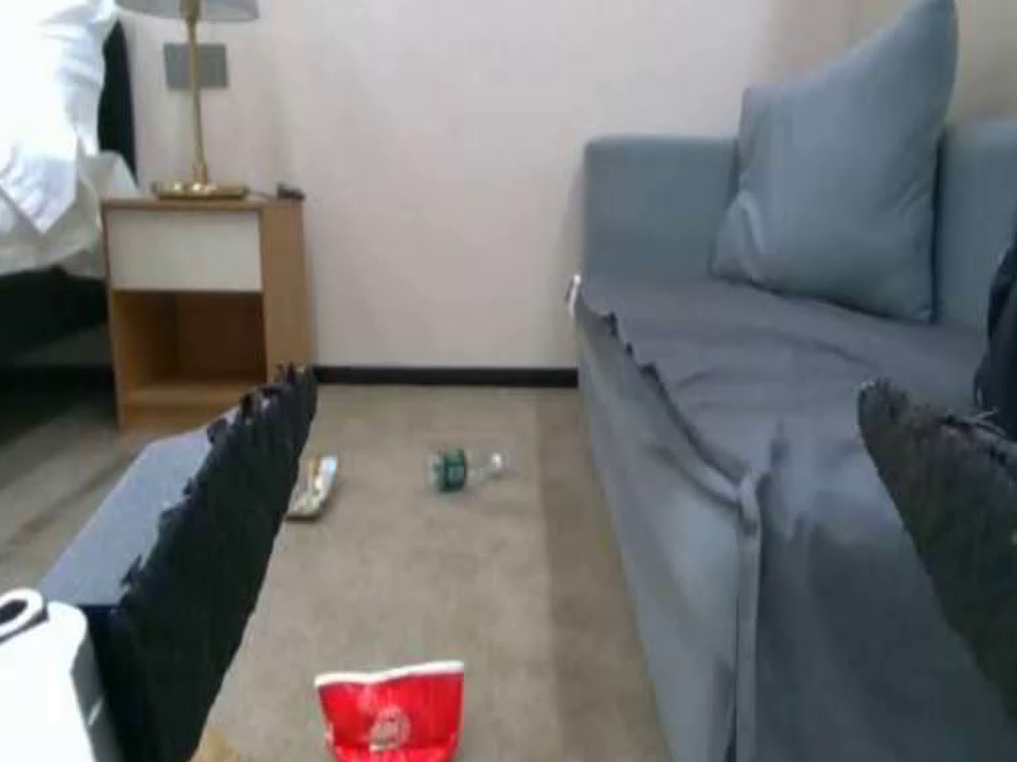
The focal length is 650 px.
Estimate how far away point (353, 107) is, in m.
1.924
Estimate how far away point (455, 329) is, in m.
2.040
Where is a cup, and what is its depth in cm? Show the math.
Position in the image: (393, 721)
Opposite edges: (328, 739), (462, 724)
Apparent span = √((462 - 328)² + (739 - 724)²) = 135 px
Actual span ≈ 15.2 cm
Distance = focal length · actual span / apparent span = 650 · 15.2 / 135 = 73.2 cm
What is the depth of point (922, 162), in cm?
125.0
